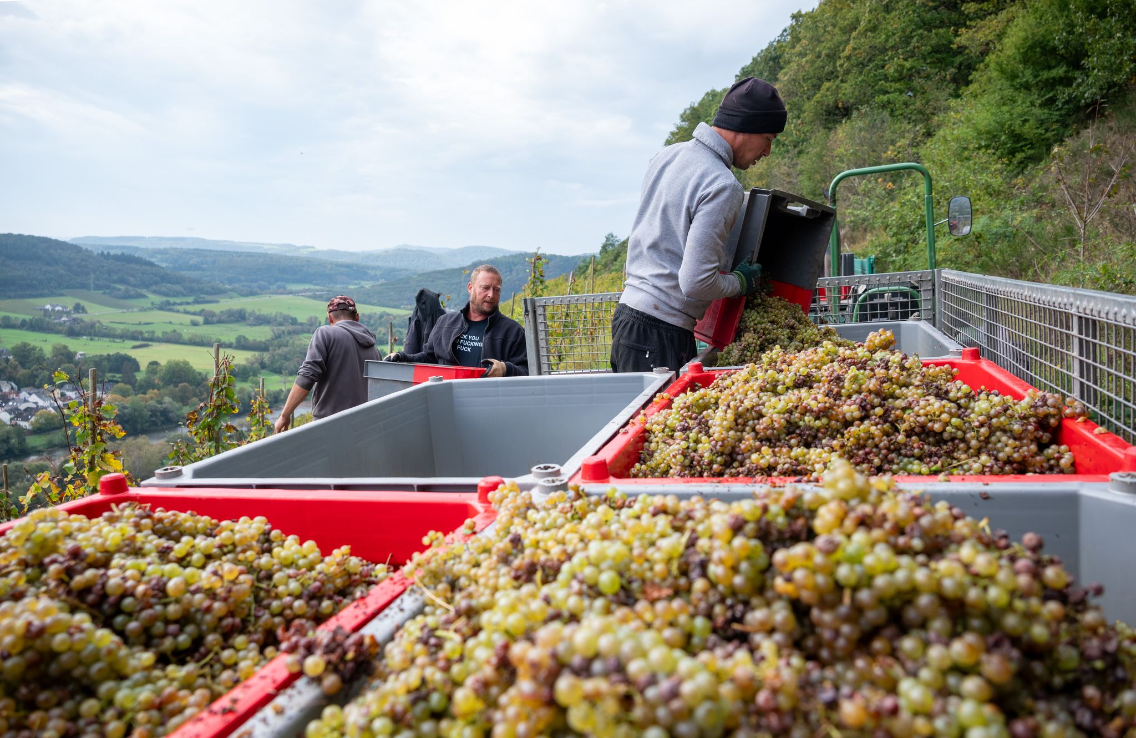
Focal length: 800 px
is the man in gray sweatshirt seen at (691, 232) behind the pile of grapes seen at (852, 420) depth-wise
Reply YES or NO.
YES.
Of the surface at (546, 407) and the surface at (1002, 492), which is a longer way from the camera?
The surface at (546, 407).
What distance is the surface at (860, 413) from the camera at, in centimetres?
161cm.
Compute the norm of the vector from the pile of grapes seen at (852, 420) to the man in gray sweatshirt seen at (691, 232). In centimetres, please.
89cm.
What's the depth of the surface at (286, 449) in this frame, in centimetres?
180cm.
